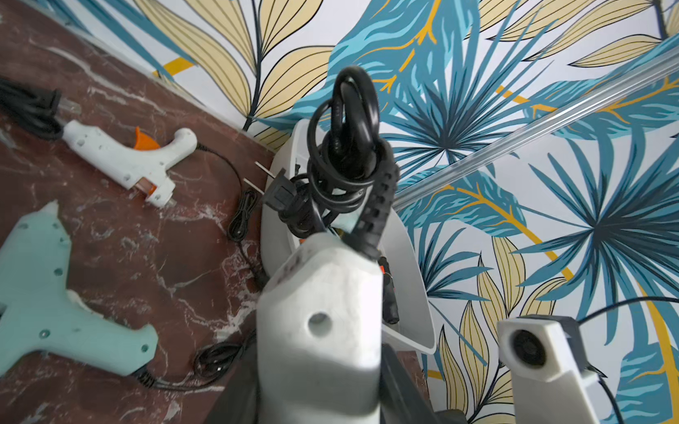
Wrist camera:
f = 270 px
| the mint glue gun at x=33, y=303 range from camera | 16.9 cm |
| range delta the spot at pixel x=99, y=358 minus the spot at pixel x=264, y=381 | 11.7 cm |
| depth to the small white glue gun at x=130, y=158 | 26.1 cm |
| distant one of the spot at pixel x=222, y=307, the spot at pixel x=116, y=227 | the spot at pixel x=222, y=307 |
| the mint glue gun at x=33, y=303 / the small white glue gun at x=130, y=158 distance | 14.2 cm |
